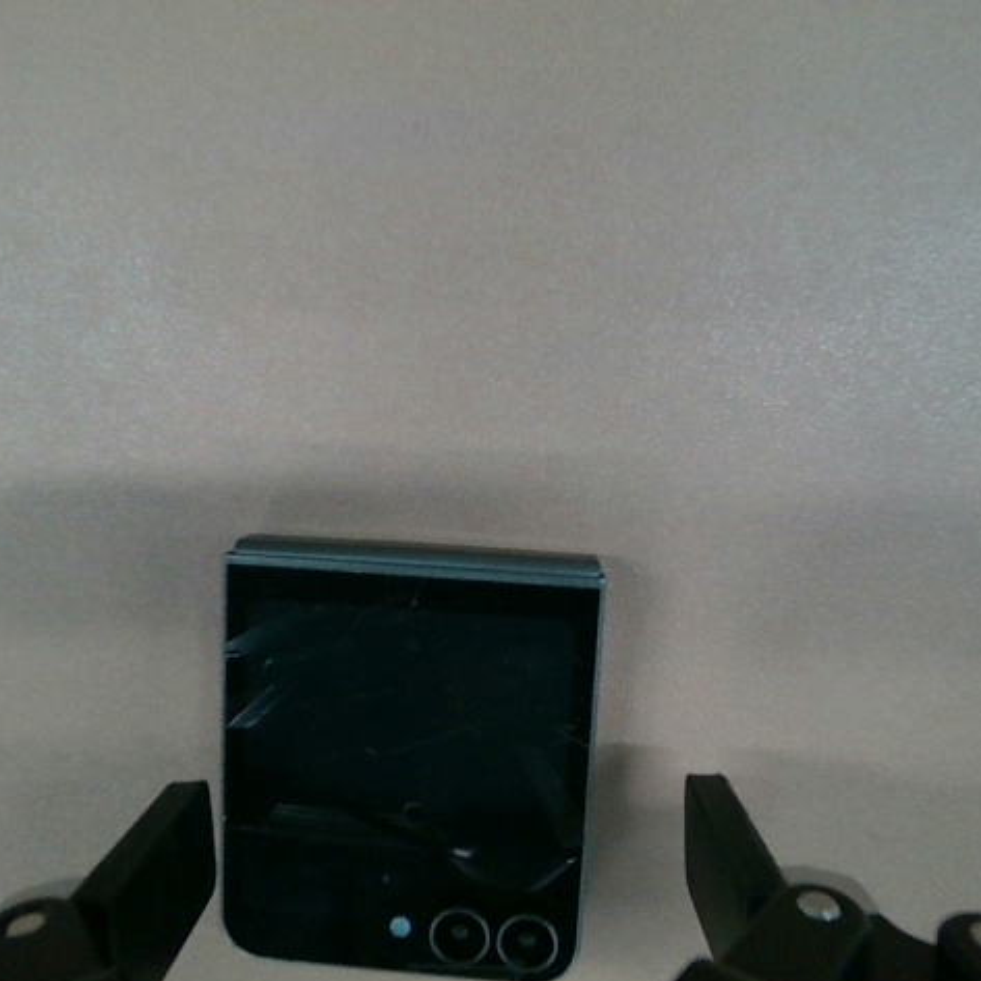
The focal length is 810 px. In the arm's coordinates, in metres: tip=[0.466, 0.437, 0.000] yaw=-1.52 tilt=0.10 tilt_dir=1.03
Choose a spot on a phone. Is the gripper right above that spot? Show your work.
Phone: pixel (411, 683)
Where the gripper would land: (449, 793)
Offset right in the picture ≈ -0.005 m
Offset up in the picture ≈ 0.028 m
Picture right, in the arm's axes = (cos(yaw), sin(yaw)) = (cos(-1.52), sin(-1.52)) = (0.051, -0.999)
Picture up, in the arm's axes = (-sin(yaw), cos(yaw)) = (0.999, 0.051)
Move = offset right × picture right + offset up × picture up = -0.005 × (0.051, -0.999) + 0.028 × (0.999, 0.051) = (0.028, 0.006) m
New position = tip + move = (0.466, 0.437) + (0.028, 0.006) = (0.494, 0.443) m
Length of the move = √(0.028² + 0.006²) = 0.029 m
Lined up (within 0.02 m)? 0.029 ≥ 0.02, so no
